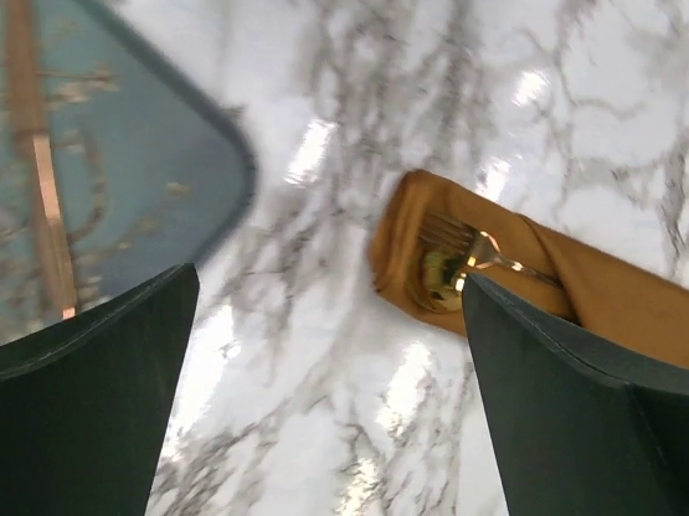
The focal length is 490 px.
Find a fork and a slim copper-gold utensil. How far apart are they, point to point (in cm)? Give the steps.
Fork: pixel (476, 249), depth ≈ 30.7 cm
Slim copper-gold utensil: pixel (21, 56), depth ≈ 29.2 cm
Gap in the image plane ≈ 30.3 cm
Depth gap = 30.7 - 29.2 = 1.5 cm
Total distance = sqrt(gap in the image plane^2 + depth gap^2) = sqrt(30.3^2 + 1.5^2) = 30.3 cm
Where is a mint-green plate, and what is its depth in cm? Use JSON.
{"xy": [157, 168], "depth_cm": 29.7}
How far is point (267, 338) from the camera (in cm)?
30.2
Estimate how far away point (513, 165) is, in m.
0.329
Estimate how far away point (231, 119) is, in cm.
28.9
